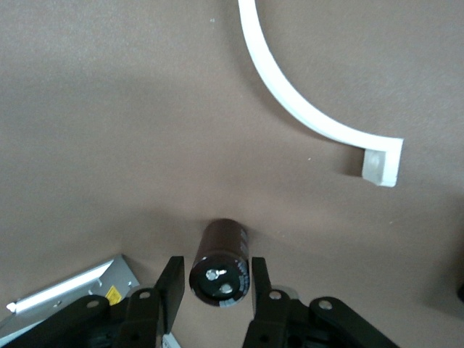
What's the grasp width for the capacitor (cm)? Digits only.
2.7
The capacitor @ (x=221, y=263) is how far from the silver box @ (x=69, y=291) (cm)? Digits only.
11.2
Nearer to camera: the capacitor, or the silver box?
capacitor
